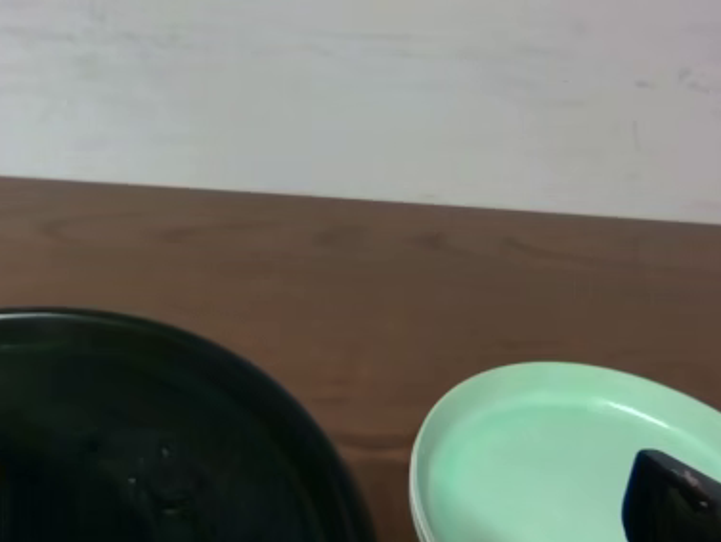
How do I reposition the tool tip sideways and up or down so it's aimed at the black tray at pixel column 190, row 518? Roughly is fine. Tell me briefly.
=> 5 centimeters left and 15 centimeters down, roughly.
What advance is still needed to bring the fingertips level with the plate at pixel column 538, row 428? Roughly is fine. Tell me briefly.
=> About 20 centimeters along the axis.
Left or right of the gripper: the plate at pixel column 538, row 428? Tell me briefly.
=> The plate at pixel column 538, row 428? right.
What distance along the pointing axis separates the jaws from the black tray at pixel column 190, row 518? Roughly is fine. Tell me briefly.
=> Approximately 14 centimeters.
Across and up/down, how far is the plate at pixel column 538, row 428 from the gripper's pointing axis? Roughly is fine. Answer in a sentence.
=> You'd move 12 centimeters right and 14 centimeters down.
